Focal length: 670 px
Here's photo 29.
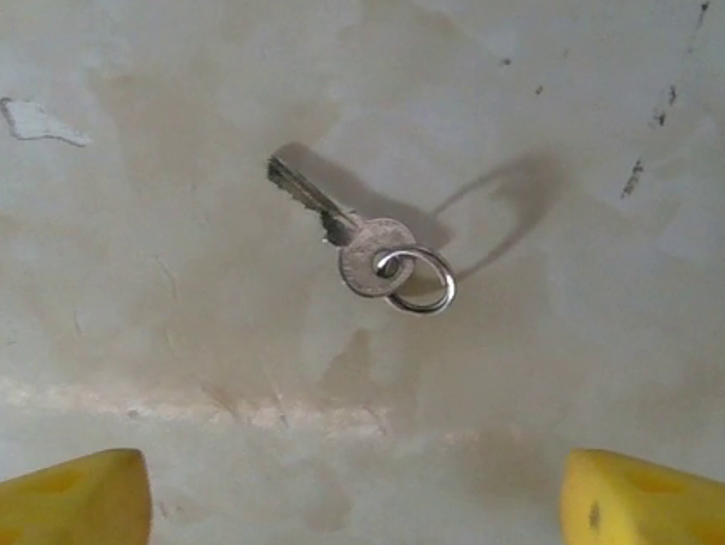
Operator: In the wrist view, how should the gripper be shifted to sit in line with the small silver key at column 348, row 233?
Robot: Move 1 mm to the left and 16 mm up.
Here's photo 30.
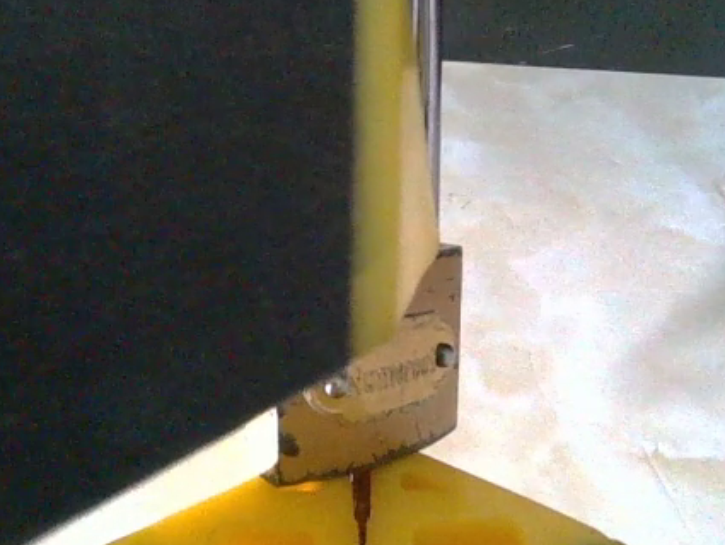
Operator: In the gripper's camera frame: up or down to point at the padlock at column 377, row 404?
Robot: Looks like up.
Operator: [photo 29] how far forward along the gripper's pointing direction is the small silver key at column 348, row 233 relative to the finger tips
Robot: 47 mm forward.
